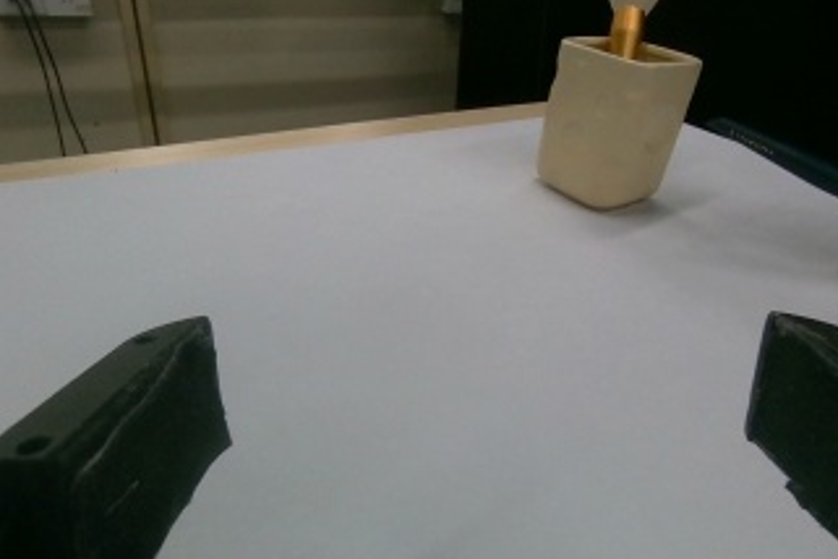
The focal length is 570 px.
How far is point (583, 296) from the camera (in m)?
0.33
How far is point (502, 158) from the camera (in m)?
0.51
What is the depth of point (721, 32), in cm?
96.3
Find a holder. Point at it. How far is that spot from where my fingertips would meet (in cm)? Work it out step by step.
Where the fingertips would meet: at (477, 338), depth ~ 11.4 cm
Holder: at (617, 116), depth ~ 38.8 cm
Forward = object depth - fingertip depth = 38.8 - 11.4 = 27.4 cm
Right of the fingertips ~ 12.0 cm
Down from the fingertips ~ -13.4 cm
Total distance = sqrt(forward**2 + right**2 + down**2) = sqrt(27.4**2 + 12.0**2 + (-13.4)**2) = 32.8 cm
